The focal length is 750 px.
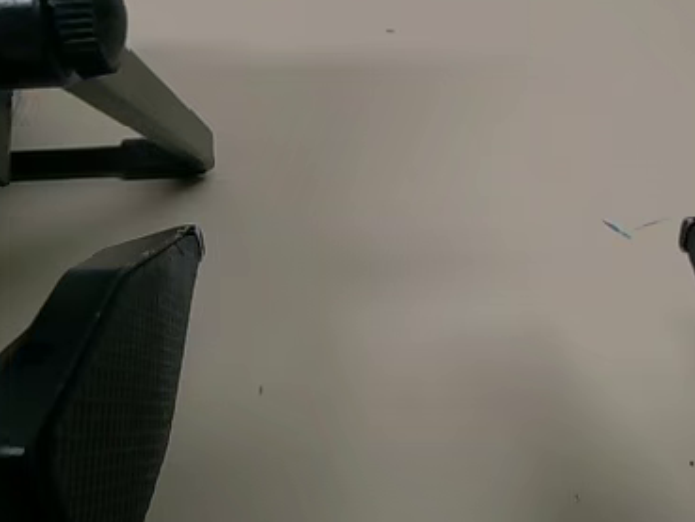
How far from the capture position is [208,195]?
0.191 m

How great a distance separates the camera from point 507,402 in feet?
0.431

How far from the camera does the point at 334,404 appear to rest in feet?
0.439

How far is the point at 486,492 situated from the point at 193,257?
0.061 meters

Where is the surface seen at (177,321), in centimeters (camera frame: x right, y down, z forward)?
(-2.1, 0.7, 9.5)

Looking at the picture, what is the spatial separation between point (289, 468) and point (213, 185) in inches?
3.62

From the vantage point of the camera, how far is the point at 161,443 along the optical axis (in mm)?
87

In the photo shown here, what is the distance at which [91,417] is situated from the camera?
6.8 centimetres

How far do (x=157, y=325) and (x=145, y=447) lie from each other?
0.044ft

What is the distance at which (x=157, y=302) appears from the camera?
0.285ft

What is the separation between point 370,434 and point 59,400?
7.4 centimetres

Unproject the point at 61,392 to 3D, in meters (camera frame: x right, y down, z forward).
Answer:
(-0.024, 0.011, 0.064)

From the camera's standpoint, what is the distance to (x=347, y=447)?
12.7cm

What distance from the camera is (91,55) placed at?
0.086 meters

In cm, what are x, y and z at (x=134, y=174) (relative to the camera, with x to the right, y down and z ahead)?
(-5.6, -2.3, 19.6)

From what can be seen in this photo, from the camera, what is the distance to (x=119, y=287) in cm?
7.7

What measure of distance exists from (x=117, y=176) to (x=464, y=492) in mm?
124
